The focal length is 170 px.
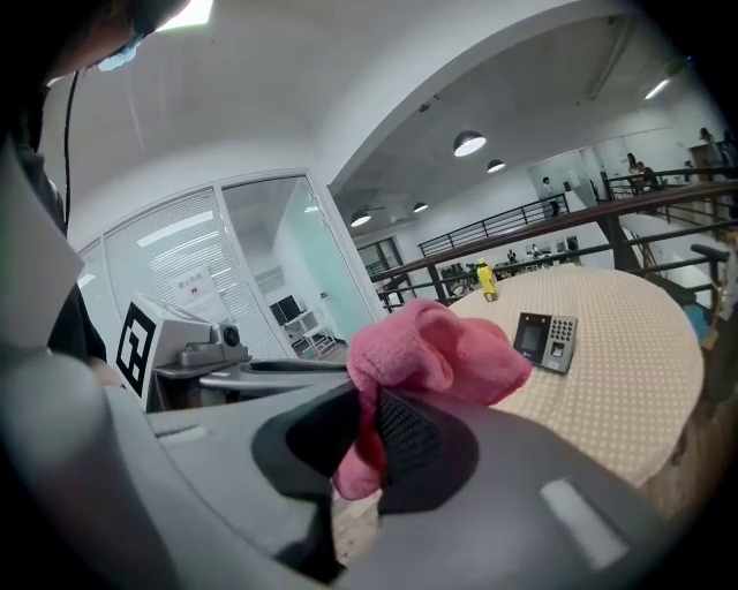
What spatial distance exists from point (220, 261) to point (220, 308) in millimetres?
393

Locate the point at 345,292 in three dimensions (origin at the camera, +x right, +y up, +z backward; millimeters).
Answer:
(-319, 49, -2206)

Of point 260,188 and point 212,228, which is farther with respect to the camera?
point 260,188

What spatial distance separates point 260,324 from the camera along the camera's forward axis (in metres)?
1.330

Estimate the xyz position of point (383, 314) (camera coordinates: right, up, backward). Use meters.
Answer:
(0.160, -0.223, -2.125)

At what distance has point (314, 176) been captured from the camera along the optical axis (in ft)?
5.754

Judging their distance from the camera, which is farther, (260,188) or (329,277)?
(329,277)

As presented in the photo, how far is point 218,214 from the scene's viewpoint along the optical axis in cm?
116.6

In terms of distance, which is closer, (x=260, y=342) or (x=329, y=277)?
(x=260, y=342)

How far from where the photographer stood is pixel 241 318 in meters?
1.242

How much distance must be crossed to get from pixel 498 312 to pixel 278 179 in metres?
2.214

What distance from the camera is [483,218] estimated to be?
17.701ft

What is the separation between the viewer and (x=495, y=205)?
493.7 cm

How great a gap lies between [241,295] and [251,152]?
5.045ft

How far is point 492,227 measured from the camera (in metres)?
5.342

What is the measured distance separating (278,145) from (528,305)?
8.664 feet

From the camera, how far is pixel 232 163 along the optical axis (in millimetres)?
1215
